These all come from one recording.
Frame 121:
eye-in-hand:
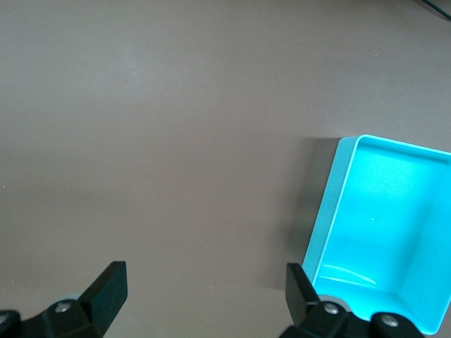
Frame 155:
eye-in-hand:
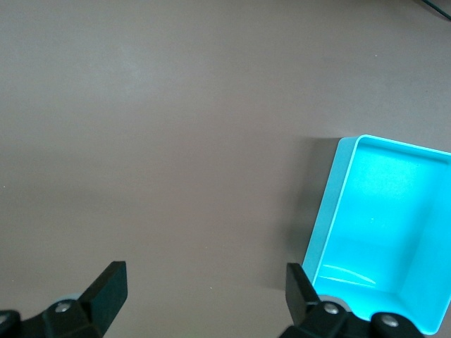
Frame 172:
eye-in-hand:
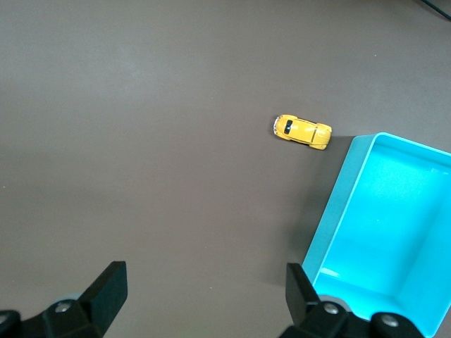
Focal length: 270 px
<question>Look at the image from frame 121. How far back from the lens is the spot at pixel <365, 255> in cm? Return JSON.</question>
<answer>{"result_cm": 57.0}</answer>
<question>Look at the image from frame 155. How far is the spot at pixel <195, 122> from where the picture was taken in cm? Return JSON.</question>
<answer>{"result_cm": 54.1}</answer>
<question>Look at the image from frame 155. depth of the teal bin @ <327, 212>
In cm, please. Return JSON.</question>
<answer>{"result_cm": 48.5}</answer>
